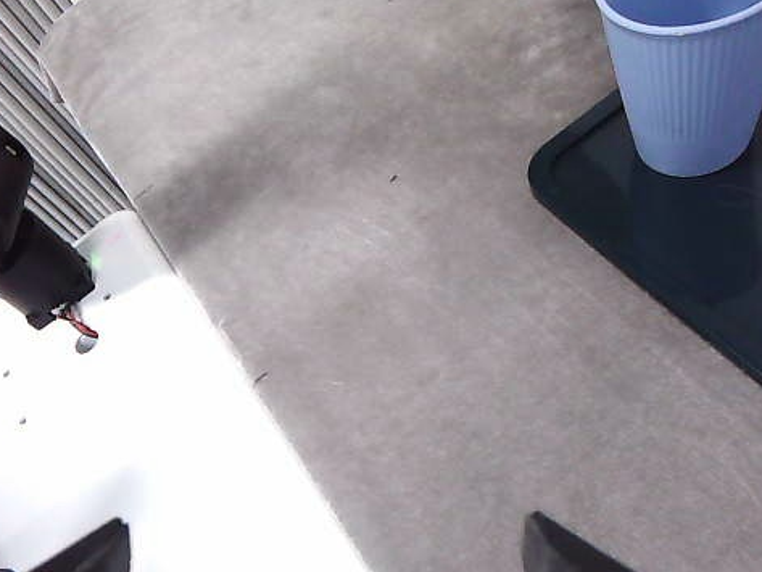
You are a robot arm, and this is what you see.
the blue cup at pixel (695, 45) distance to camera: 29.7 cm
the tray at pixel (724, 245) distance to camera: 35.8 cm
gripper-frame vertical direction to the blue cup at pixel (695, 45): up
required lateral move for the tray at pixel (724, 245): right
